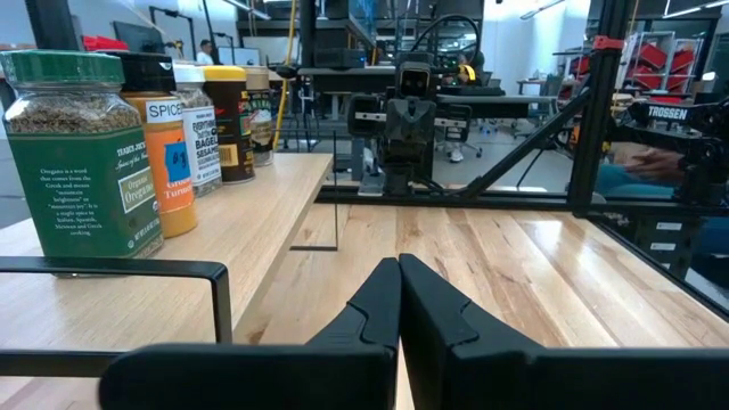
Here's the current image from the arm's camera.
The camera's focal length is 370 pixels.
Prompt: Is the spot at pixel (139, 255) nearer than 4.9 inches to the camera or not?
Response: nope

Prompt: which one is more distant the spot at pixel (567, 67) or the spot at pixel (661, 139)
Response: the spot at pixel (567, 67)

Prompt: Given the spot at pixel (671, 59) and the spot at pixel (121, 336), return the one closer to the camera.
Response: the spot at pixel (121, 336)

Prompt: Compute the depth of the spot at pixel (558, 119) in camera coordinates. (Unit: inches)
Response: 27.2 inches

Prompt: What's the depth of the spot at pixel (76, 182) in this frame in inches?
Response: 6.6 inches

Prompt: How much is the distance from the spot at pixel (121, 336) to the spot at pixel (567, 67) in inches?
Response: 232.1 inches

